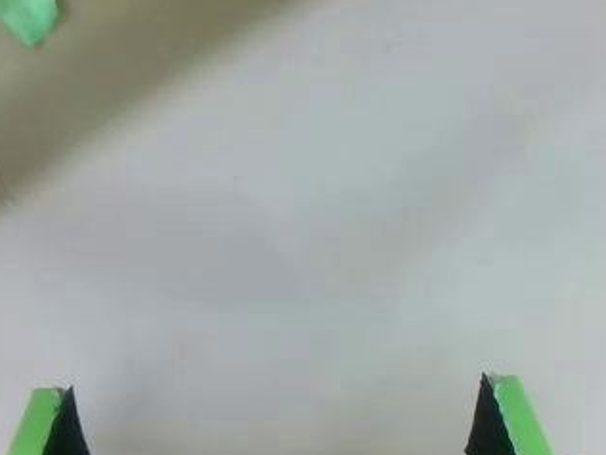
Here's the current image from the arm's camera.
> Measure the straight-line distance from pixel (182, 62) to the green scrap seen at (25, 6). Give it in millimetres. Roughly is fine. Reply in plain English.
My estimate is 66 mm.
> So how far away from us is pixel (4, 58) in this picture, in millimetres? Roughly is fine. Reply in plain English.
237 mm.
> Does the green scrap seen at (25, 6) sit beyond the 100 mm mark from the camera? Yes or no?
Yes.
> From this vantage point, how far off is pixel (459, 335), in millimetres? Roughly is fine. Reply in plain English.
227 mm.
> Tell me how far into the scene pixel (354, 360) sits, measured from the camera. Give it in millimetres. Roughly is fine. Reply in plain English.
The camera is 228 mm from pixel (354, 360).
> Along the viewing direction, how far away is pixel (356, 102), in millimetres? Roughly is fine. Reply in plain English.
Approximately 231 mm.
> depth of pixel (23, 43)
Give it in millimetres. Roughly is fine. Reply in plain English.
Approximately 237 mm.
> Pixel (4, 58) and pixel (459, 335): distance, in millimetres? Roughly is fine. Reply in plain English.
It's about 191 mm.
